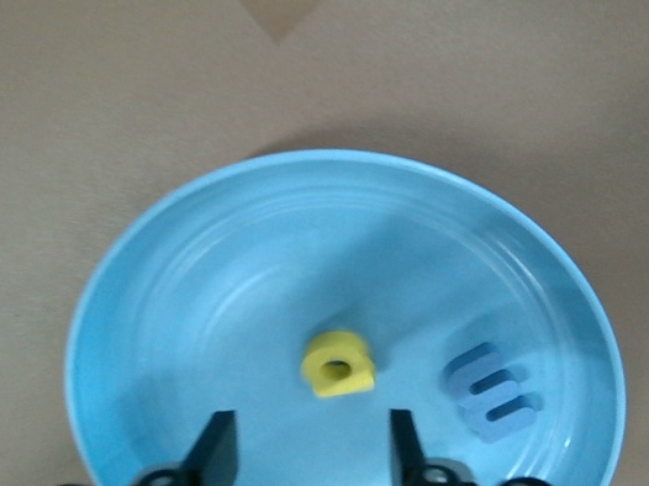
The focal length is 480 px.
Q: in the gripper frame, how should the end effector translate to align with the blue plate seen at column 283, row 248, in millimetres?
Answer:
11 to the left and 63 up
Forward gap along the tool axis between gripper tips and the blue plate, in millimetres?
Answer:
10
